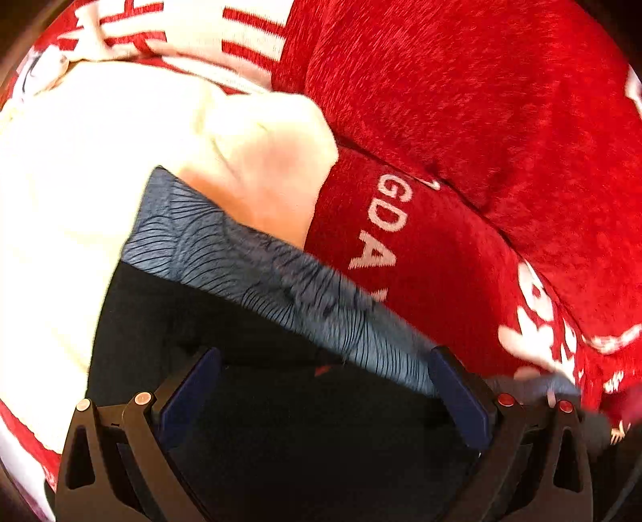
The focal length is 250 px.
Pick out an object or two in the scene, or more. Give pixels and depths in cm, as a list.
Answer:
- red blanket [482,100]: 10.7 cm
- pants [249,394]: 11.4 cm

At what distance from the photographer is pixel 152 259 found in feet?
0.38

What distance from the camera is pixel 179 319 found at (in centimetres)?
11.5

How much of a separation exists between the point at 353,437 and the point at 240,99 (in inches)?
9.48

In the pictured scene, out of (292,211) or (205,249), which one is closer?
(205,249)

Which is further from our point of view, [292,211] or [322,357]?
[292,211]

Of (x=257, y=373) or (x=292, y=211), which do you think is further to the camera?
(x=292, y=211)

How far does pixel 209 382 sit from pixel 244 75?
0.23m

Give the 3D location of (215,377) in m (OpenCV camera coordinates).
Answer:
(-0.050, 0.049, 0.100)

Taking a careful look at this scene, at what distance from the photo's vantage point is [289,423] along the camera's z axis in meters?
0.11

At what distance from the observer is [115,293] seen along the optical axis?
10.8 cm

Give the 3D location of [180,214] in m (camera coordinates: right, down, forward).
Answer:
(-0.079, -0.033, 0.119)

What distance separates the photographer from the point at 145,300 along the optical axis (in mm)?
112

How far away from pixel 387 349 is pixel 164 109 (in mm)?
233

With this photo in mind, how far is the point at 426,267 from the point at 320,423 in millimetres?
136

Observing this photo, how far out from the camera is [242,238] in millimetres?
128

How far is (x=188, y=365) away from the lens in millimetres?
84

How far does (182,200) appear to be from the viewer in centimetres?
11.9
